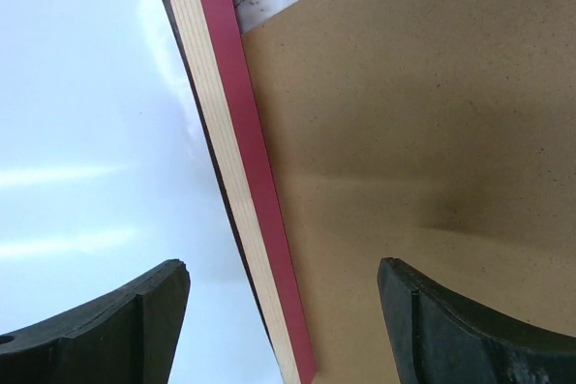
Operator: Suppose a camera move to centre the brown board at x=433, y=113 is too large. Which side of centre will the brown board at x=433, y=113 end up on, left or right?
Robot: left
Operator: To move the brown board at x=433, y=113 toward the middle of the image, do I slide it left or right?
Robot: left
